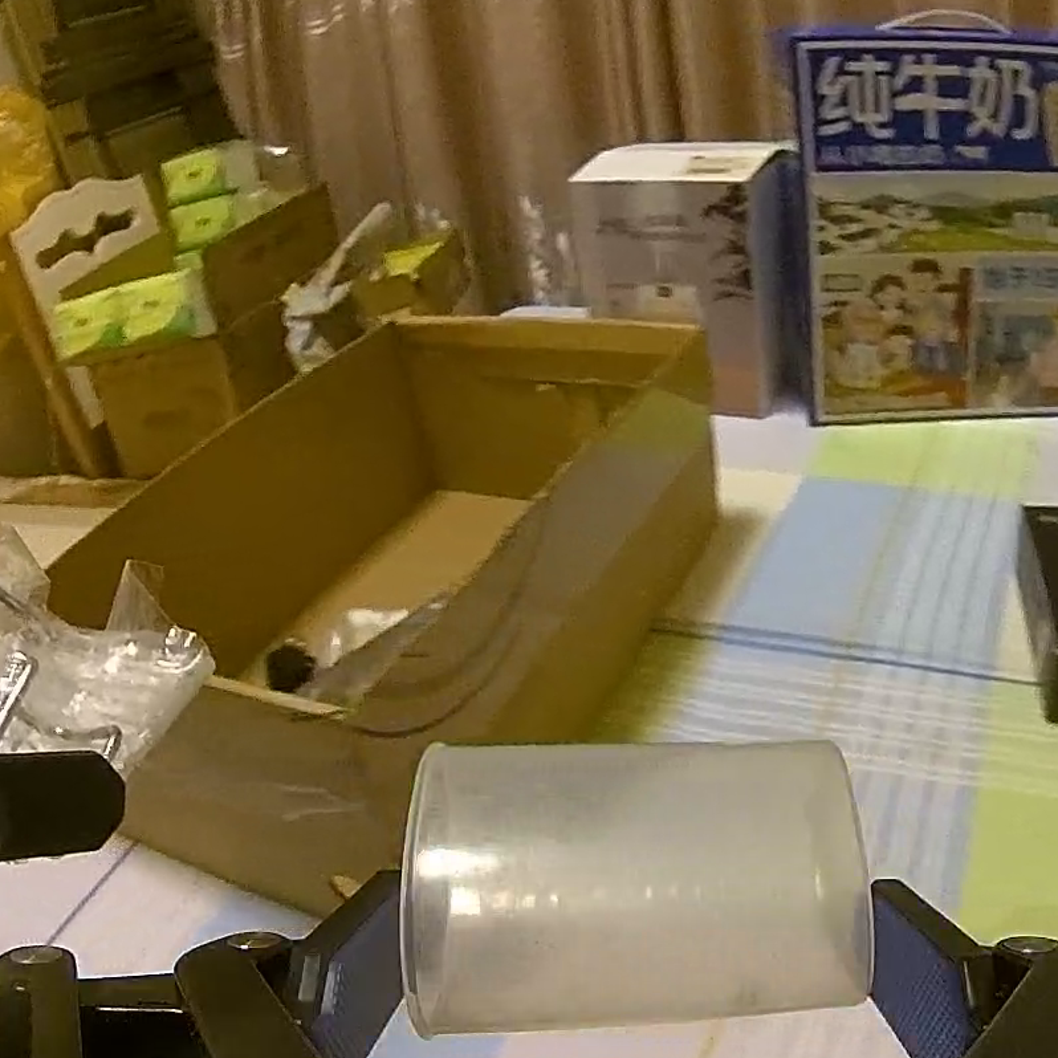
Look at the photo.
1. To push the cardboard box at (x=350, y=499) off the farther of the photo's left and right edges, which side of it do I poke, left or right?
left
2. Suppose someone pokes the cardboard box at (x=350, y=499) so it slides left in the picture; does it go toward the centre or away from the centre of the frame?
away from the centre
